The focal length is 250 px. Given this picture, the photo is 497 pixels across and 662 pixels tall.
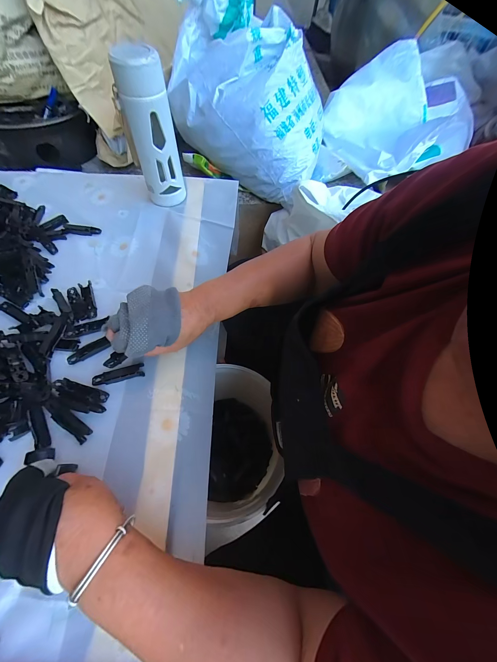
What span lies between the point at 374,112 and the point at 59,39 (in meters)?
0.756

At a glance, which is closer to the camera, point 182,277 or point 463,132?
point 182,277

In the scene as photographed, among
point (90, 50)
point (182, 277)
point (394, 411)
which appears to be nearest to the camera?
point (394, 411)

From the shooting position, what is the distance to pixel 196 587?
8.37 inches

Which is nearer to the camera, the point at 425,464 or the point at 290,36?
the point at 425,464

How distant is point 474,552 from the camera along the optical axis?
136mm

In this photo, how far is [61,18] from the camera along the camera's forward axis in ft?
1.657

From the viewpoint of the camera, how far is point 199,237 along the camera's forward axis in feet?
1.552

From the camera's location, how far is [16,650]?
0.740 feet

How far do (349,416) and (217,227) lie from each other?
41.5cm

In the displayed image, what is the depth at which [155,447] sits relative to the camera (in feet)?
1.007

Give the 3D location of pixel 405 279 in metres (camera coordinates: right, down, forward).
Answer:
(0.130, -0.042, 0.211)

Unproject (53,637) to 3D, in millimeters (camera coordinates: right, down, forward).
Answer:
(-177, 279, 230)

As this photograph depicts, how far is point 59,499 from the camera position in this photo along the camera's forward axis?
0.210 metres

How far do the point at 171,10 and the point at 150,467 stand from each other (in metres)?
0.943

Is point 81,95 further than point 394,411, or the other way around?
point 81,95

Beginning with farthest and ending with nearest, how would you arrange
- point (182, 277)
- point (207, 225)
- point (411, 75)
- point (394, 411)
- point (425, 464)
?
point (411, 75) → point (207, 225) → point (182, 277) → point (394, 411) → point (425, 464)

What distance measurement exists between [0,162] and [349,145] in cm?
95.4

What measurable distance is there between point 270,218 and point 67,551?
672 millimetres

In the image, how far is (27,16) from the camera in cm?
48.3

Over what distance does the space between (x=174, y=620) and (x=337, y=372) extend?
0.782 ft

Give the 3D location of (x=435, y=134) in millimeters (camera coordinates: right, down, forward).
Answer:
(435, -459, 592)

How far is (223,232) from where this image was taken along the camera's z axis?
1.628ft
